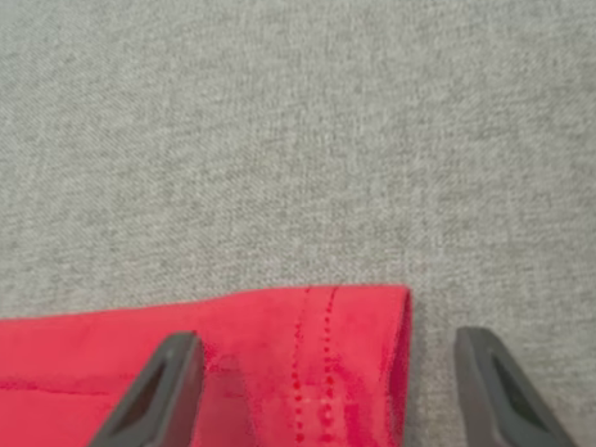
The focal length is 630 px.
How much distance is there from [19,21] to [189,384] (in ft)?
0.498

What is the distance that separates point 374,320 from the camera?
0.103m

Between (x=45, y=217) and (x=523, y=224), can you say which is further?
(x=45, y=217)

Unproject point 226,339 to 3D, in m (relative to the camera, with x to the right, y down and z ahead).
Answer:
(-0.013, 0.021, 0.112)

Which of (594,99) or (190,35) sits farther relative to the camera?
(190,35)

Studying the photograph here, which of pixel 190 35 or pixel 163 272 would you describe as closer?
pixel 163 272

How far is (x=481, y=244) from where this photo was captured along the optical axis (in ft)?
0.363

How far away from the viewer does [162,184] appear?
0.142m

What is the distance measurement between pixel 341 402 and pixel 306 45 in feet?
0.281

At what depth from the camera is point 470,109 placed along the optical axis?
12.5 cm

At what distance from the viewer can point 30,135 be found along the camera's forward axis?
16.7 centimetres

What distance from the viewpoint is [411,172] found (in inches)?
4.81

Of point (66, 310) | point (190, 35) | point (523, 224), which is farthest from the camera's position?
point (190, 35)

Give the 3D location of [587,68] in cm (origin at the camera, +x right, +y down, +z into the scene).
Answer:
(5.4, -2.9, 12.1)

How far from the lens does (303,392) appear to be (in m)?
0.101

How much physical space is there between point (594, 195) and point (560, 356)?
0.096ft

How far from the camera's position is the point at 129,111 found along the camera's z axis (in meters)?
0.158

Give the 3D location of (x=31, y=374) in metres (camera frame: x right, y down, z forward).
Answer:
(-0.054, 0.030, 0.125)

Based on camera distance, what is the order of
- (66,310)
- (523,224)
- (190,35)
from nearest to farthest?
(523,224) < (66,310) < (190,35)

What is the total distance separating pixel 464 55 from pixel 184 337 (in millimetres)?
80

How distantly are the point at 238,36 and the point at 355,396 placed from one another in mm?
97

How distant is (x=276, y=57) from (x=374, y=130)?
0.035 metres

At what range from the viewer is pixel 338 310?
0.106 metres
